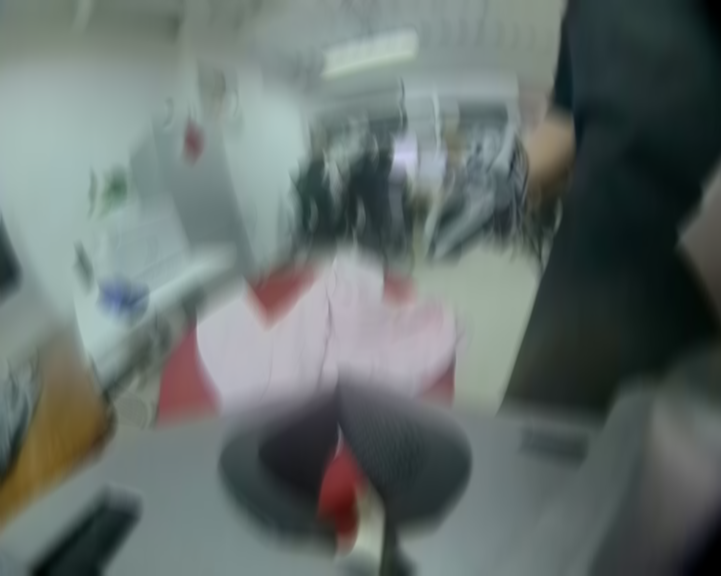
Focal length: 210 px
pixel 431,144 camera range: 2.35 m
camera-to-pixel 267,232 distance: 2.32 m
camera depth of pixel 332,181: 2.14 m
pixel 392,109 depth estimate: 2.28 m
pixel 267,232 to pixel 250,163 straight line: 0.83 m
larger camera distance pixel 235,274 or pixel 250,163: Pixel 250,163
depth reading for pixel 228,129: 1.41 m
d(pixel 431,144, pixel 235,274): 2.80 m
